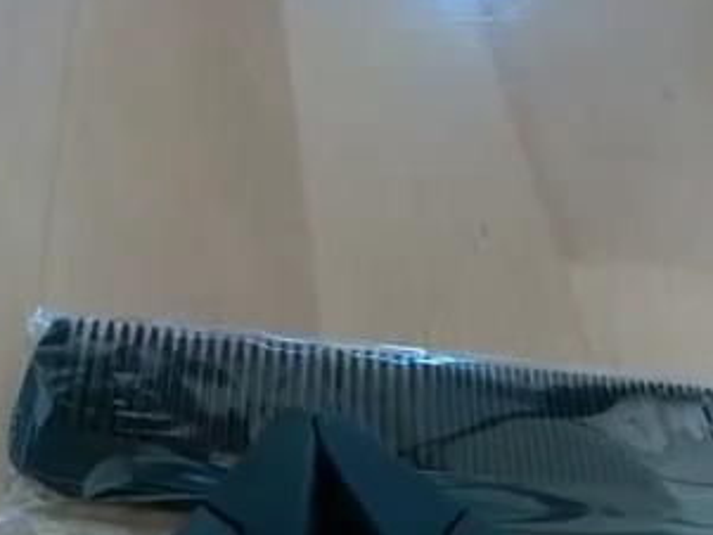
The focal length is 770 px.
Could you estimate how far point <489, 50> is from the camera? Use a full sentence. The distance from the camera to point <489, 50> comes out to 145 mm.
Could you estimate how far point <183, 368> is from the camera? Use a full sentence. The distance from the camera to point <183, 368> comes out to 98 mm.
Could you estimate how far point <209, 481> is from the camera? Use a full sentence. The distance from the camera to point <209, 481> comes out to 92 mm.
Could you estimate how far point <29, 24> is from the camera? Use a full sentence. The distance from the camera to point <29, 24> comes out to 125 mm.
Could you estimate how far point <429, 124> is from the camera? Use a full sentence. The distance from the camera to point <429, 124> comes out to 132 mm.
